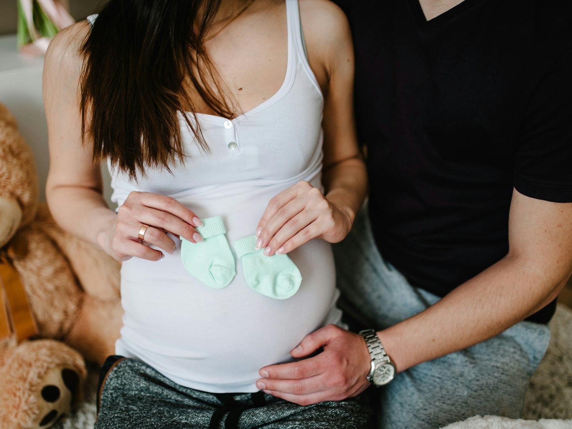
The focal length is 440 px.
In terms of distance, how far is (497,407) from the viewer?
79cm

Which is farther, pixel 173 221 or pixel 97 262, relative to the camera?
pixel 97 262

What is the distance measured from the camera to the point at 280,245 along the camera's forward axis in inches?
26.4

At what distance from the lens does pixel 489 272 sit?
0.79 meters

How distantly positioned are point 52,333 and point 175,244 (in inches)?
20.4

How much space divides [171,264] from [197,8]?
425mm

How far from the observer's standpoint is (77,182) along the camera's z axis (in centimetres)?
86

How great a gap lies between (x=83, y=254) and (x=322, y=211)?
2.12ft

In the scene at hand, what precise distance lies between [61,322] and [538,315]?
1.04m

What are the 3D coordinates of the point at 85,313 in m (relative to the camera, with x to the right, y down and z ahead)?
(-0.48, 0.24, 1.06)

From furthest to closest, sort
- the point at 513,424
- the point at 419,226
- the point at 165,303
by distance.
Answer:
the point at 419,226
the point at 165,303
the point at 513,424

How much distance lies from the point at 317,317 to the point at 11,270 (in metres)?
0.67

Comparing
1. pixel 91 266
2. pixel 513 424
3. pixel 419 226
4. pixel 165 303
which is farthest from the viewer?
pixel 91 266

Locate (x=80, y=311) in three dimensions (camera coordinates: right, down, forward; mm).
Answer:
(-499, 236, 1061)

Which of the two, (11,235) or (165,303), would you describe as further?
(11,235)

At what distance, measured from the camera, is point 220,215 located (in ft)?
2.42

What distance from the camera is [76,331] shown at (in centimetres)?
105

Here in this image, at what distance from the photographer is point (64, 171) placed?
843mm

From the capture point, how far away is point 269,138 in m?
0.73

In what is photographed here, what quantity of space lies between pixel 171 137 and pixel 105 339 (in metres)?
0.62

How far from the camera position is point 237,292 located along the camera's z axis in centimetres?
70

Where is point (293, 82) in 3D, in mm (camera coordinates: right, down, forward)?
(13, -223, 741)
